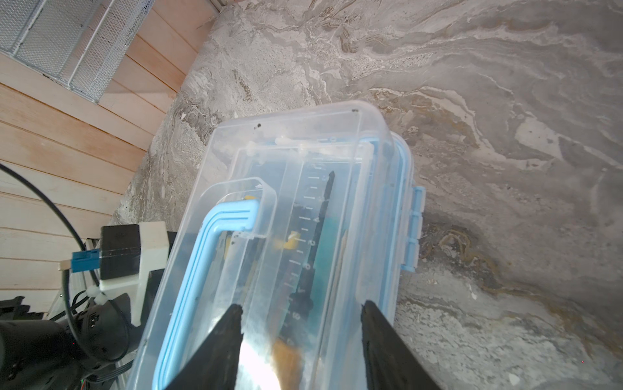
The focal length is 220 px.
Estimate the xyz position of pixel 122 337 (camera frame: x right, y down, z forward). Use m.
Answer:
(-0.166, 0.131, 0.207)

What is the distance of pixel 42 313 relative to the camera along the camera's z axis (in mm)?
600

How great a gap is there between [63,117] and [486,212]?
787 millimetres

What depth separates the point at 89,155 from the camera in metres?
0.56

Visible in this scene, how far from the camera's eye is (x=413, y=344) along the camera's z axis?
0.556 feet

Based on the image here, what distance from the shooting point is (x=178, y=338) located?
0.14 metres

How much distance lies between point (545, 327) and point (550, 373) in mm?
23

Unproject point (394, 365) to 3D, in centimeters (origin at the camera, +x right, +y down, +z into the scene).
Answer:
(2.9, 4.8, 6.4)

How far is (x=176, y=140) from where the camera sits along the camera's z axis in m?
0.50

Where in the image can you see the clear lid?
(303, 152)

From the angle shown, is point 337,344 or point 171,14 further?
point 171,14

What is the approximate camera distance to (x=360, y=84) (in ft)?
0.89

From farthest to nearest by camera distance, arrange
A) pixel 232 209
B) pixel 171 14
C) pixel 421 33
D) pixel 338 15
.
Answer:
pixel 171 14 > pixel 338 15 > pixel 421 33 > pixel 232 209

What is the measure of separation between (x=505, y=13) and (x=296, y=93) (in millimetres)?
236

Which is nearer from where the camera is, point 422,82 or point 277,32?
point 422,82

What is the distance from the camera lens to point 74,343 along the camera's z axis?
0.20 metres

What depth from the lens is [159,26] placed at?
22.57 inches

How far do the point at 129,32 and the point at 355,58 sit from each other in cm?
47.8
